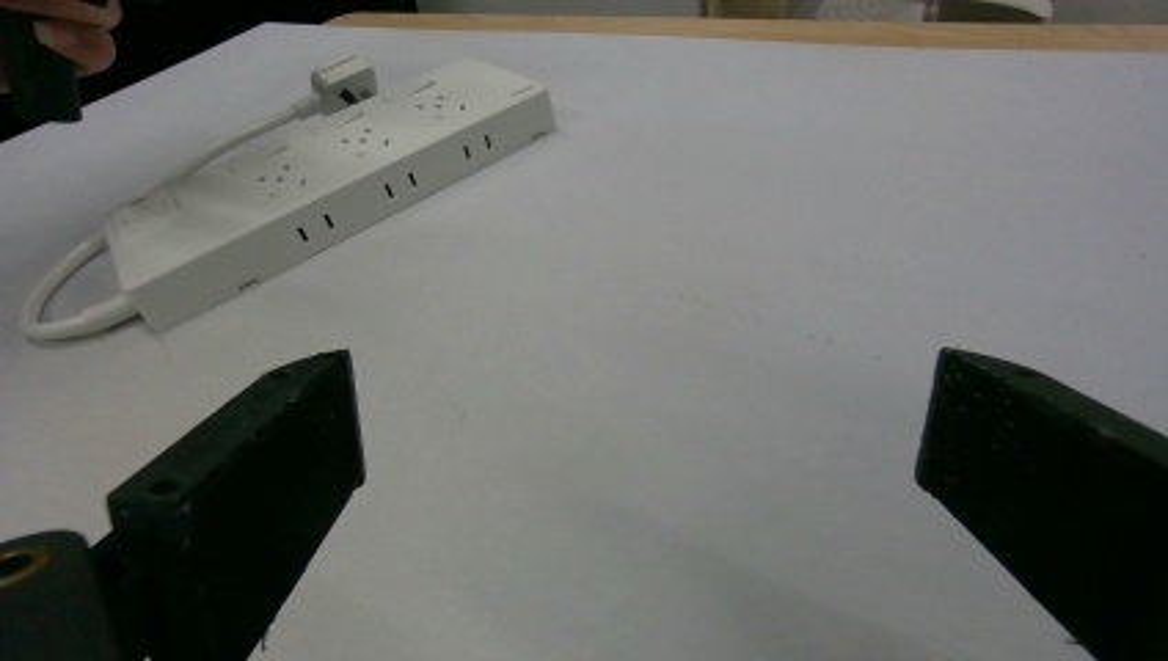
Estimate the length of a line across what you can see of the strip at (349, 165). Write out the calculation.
True span: about 20.9 cm
Endpoints: (119, 281), (526, 77)
Span in pixels = sqrt((526 - 119)^2 + (281 - 77)^2) = 455 px
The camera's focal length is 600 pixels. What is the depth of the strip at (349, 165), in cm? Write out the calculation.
Distance from the camera = focal length * true span / span in pixels = 600 * 20.9 / 455 = 27.6 cm
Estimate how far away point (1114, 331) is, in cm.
17.3
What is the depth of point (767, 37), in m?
0.42
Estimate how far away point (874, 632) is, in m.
0.13
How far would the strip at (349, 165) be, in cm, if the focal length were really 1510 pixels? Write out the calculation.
Distance from the camera = focal length * true span / span in pixels = 1510 * 20.9 / 455 = 69.4 cm
